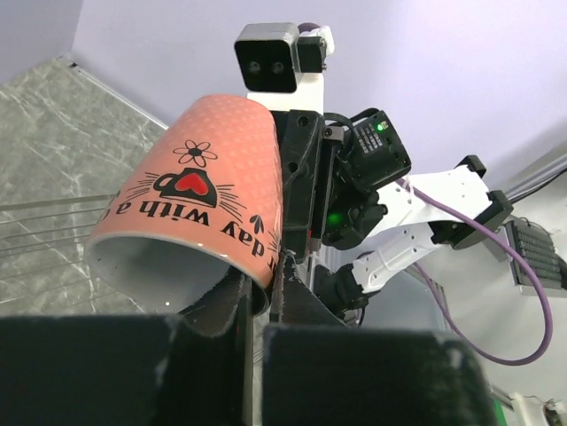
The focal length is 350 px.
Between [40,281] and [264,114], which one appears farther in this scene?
[40,281]

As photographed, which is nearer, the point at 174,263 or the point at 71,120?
the point at 174,263

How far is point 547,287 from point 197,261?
3.049 feet

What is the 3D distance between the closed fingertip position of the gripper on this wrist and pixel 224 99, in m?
0.080

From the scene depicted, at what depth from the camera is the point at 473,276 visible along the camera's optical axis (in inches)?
47.38

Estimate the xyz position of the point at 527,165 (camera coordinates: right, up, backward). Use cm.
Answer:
(58.8, 11.9, -82.2)

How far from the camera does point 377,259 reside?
67.2cm

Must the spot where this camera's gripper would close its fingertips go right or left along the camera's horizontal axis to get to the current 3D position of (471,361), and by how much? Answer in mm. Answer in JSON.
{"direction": "right", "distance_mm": 24}

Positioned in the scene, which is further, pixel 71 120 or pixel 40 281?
pixel 71 120

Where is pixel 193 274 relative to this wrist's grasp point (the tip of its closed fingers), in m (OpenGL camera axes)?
(-0.035, -0.010, -0.010)

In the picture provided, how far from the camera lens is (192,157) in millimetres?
131

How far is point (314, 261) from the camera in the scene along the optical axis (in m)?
0.869

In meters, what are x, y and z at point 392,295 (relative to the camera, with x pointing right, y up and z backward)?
(0.318, -0.233, -1.001)

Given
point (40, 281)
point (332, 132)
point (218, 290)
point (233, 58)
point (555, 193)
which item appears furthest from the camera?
point (555, 193)

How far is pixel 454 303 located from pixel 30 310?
1.296 metres

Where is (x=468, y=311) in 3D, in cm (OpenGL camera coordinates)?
(71.2, -36.6, -131.7)

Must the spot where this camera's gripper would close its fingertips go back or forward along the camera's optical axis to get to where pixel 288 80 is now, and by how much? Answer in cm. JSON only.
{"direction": "forward", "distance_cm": 9.8}

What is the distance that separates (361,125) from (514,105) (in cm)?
62.7

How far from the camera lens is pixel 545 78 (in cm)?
69.0

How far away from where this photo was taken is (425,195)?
40.8cm

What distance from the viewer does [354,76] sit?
73.3cm

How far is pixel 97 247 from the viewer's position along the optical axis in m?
0.121

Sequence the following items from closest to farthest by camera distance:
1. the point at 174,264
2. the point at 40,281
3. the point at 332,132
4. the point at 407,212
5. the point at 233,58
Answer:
1. the point at 174,264
2. the point at 332,132
3. the point at 407,212
4. the point at 40,281
5. the point at 233,58

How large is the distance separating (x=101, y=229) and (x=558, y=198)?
3.624 feet

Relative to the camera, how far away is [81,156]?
2.065 ft

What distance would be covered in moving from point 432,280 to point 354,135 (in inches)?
42.41

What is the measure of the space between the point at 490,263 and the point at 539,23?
766 mm
